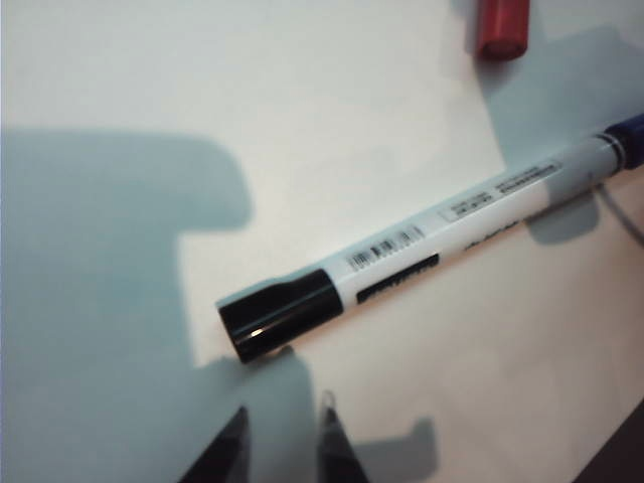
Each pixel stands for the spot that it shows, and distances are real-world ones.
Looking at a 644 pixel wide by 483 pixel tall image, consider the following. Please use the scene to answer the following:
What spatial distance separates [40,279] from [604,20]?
0.664 ft

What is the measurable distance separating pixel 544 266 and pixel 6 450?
6.61 inches

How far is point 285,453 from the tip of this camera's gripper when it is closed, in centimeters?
4.5

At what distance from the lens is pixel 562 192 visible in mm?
145

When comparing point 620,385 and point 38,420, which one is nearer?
point 38,420

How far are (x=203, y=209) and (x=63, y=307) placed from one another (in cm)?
4.4

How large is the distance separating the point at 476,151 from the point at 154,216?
4.05 inches

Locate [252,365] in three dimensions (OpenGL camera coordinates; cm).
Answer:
(-2.3, -3.5, -13.1)

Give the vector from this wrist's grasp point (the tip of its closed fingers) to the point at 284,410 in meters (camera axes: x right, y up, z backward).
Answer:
(-0.004, -0.011, -0.038)

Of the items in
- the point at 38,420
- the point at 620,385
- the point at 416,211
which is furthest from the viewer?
the point at 620,385

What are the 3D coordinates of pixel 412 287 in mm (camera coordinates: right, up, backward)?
(26, -14, -144)

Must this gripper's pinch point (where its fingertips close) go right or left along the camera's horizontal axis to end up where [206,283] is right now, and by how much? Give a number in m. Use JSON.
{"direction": "left", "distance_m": 0.026}

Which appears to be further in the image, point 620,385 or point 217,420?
point 620,385

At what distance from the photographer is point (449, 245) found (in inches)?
5.28

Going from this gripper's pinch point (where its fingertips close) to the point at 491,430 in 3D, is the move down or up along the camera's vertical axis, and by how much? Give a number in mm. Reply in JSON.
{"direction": "down", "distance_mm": 24}

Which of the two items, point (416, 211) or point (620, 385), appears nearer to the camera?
point (416, 211)

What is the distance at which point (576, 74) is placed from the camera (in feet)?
0.535

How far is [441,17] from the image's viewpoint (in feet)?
0.488

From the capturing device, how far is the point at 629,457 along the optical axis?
0.167 m

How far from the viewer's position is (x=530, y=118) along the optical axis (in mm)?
158

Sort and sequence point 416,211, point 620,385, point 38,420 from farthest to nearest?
point 620,385, point 416,211, point 38,420

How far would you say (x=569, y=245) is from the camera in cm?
16.1

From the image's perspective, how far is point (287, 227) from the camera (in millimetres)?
135

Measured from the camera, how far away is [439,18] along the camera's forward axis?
0.149 meters

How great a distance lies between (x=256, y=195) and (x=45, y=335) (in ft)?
0.215

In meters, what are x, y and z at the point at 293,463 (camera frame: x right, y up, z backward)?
(-0.011, -0.064, -0.134)

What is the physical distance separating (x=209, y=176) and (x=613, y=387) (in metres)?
0.158
